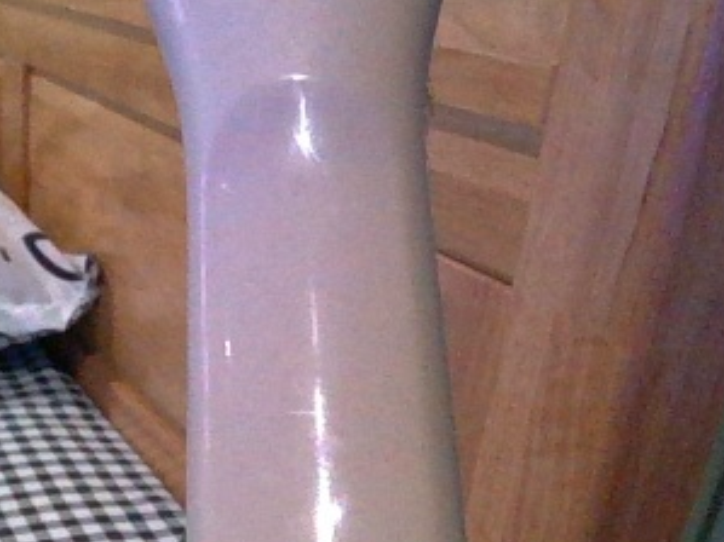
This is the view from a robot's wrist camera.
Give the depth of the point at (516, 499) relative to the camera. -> 41 centimetres
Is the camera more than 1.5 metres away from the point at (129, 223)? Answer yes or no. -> no
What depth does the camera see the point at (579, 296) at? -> 38 centimetres
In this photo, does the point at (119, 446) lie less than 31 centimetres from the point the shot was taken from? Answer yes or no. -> no
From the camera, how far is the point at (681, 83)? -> 35 centimetres
